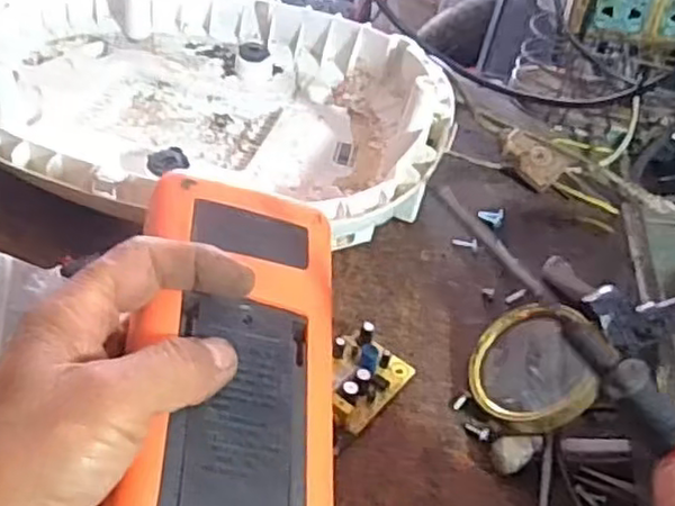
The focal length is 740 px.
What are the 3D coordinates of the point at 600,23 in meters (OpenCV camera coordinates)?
(0.172, -0.154, 0.524)

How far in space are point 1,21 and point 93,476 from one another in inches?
16.84

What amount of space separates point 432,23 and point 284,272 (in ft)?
5.245

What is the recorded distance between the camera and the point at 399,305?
450mm

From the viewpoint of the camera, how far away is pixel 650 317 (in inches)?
14.51

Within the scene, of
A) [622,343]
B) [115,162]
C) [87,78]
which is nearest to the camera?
[622,343]

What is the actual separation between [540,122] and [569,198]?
0.338 ft

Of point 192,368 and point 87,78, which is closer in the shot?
point 192,368

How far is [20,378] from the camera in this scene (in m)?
0.229

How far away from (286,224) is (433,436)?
139mm

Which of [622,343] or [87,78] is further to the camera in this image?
[87,78]

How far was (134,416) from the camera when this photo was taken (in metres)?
0.233

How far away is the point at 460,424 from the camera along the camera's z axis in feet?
1.303

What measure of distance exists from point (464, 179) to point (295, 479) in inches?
12.51

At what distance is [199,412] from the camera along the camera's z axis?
274mm

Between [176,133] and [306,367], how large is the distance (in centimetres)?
27.6

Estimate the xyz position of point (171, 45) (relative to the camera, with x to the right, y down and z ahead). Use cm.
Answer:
(-13.6, -16.7, 58.5)

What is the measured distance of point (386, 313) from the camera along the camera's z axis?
0.444 m

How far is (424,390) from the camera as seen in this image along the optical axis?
409 millimetres

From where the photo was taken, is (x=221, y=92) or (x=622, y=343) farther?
(x=221, y=92)

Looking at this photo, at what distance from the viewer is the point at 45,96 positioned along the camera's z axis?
1.664ft

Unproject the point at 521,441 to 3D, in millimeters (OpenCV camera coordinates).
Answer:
(87, 92, 382)

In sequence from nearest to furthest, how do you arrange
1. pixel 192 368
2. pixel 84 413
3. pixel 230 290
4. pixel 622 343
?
pixel 84 413
pixel 192 368
pixel 230 290
pixel 622 343
